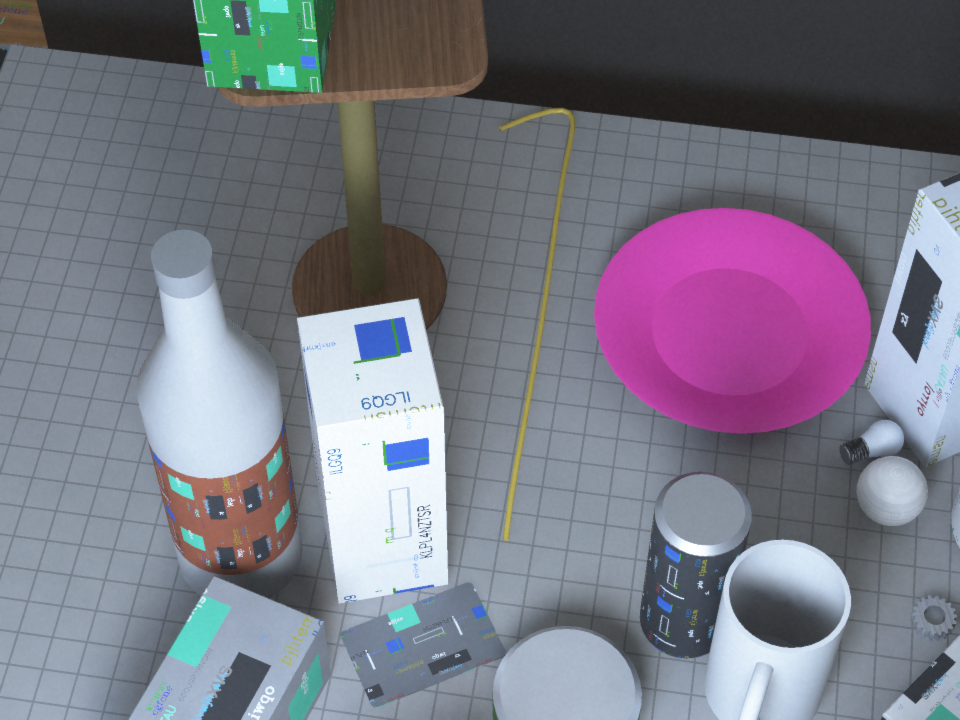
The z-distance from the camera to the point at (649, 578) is 1.17 metres.
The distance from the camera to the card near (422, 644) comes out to 1.22 metres.
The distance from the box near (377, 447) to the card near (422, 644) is 0.17 metres.
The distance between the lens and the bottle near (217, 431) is 1.08 metres.
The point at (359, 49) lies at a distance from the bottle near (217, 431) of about 0.22 metres.
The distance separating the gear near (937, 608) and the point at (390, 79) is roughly 0.46 metres.
